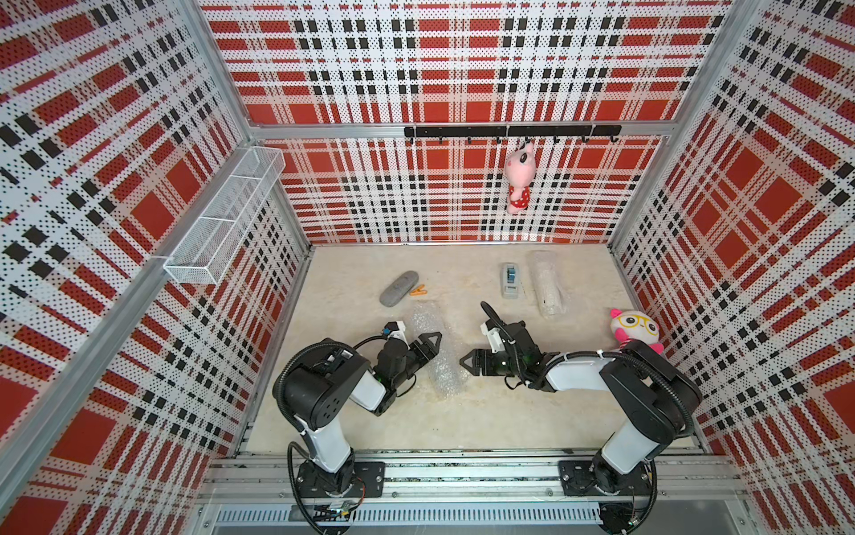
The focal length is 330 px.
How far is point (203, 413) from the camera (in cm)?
75.8
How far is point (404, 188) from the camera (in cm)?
110.1
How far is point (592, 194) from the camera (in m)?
1.117
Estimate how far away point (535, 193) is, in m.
1.129
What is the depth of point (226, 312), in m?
0.842
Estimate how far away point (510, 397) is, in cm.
87.6
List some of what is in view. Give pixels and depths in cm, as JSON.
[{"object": "grey tape dispenser", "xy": [510, 272], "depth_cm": 108.1}, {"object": "pink hanging plush toy", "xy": [519, 170], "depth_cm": 92.4}, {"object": "aluminium base rail", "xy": [258, 483], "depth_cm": 75.8}]
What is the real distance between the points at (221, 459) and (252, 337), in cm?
31.3
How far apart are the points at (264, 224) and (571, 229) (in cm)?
107.1
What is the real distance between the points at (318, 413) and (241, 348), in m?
0.578
